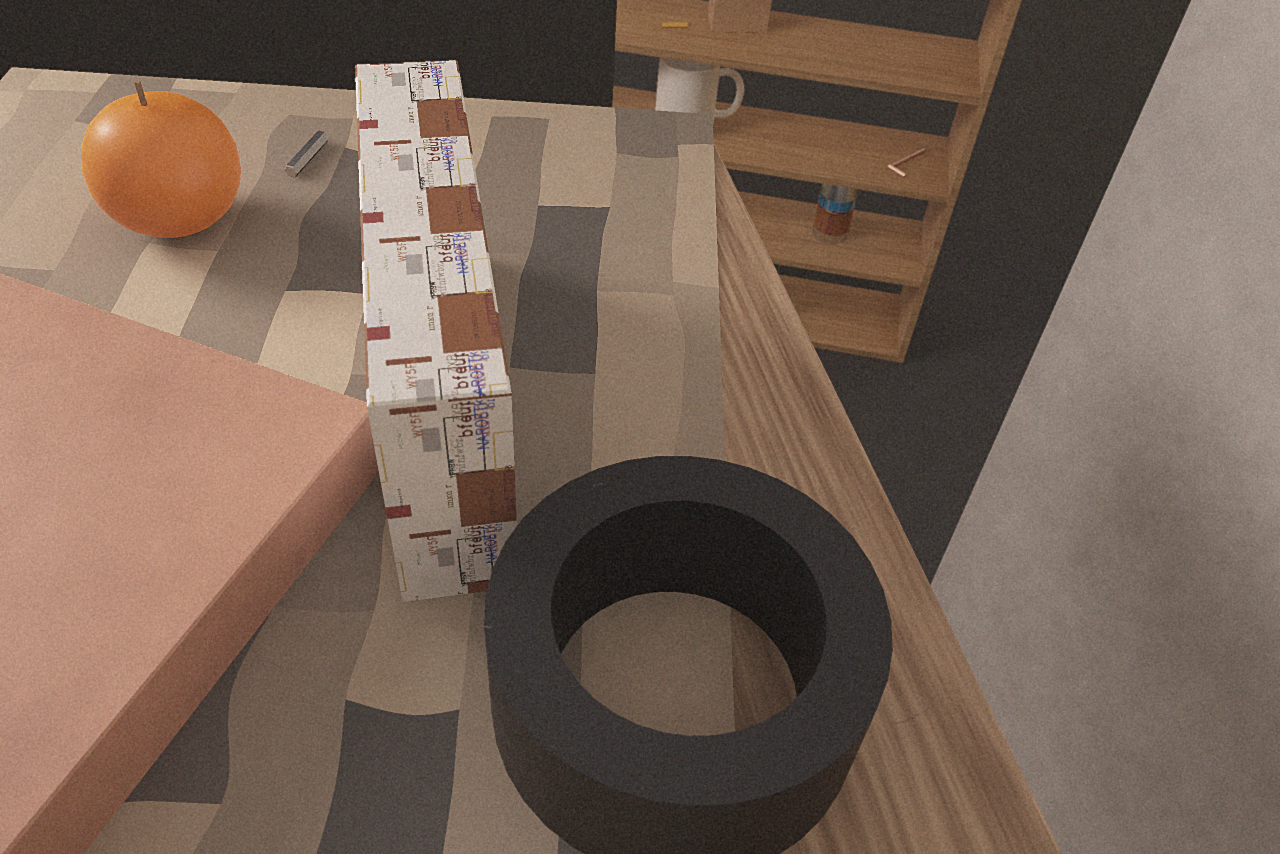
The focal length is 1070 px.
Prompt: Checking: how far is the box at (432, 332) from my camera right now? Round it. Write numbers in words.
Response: thirty centimetres

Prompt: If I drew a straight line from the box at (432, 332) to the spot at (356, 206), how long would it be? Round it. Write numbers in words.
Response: twenty-two centimetres

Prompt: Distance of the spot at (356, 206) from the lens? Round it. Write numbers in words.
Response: forty-nine centimetres

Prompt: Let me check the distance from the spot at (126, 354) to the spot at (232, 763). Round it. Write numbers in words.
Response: fifteen centimetres

